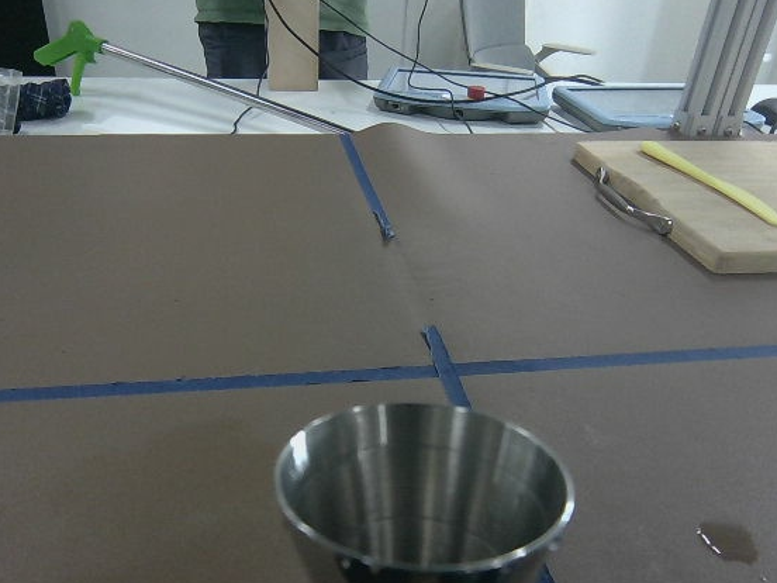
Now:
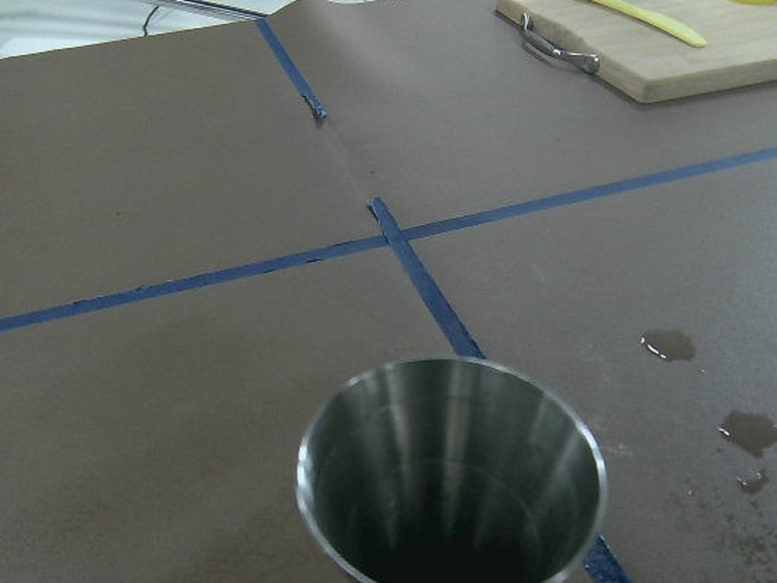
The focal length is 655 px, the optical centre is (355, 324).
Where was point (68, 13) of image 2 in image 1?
[168, 101]
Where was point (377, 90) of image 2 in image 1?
[447, 219]
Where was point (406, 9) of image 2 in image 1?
[485, 145]
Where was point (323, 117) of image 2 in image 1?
[390, 237]
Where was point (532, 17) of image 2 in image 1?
[609, 172]
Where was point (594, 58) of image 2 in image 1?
[668, 221]
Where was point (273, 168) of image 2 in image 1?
[334, 279]
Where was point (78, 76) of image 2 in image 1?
[165, 162]
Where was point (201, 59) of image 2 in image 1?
[283, 164]
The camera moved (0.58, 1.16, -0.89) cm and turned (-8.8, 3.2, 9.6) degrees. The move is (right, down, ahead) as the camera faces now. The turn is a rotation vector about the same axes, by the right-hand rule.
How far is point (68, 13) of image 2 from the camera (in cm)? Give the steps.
Same point in image 1: (168, 101)
Lens distortion: small
Without the rotation = (168, 101) rotated by (8.8, -3.2, -9.6) degrees = (68, 18)
Shift in y = 18 − 13 = 5 px, too small to triangulate
Depth ≈ 104.2 cm
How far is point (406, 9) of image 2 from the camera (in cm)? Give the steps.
Same point in image 1: (485, 145)
Lens distortion: small
Without the rotation = (485, 145) rotated by (8.8, -3.2, -9.6) degrees = (412, 16)
Shift in y = 16 − 9 = 7 px, too small to triangulate
Depth ≈ 63.5 cm
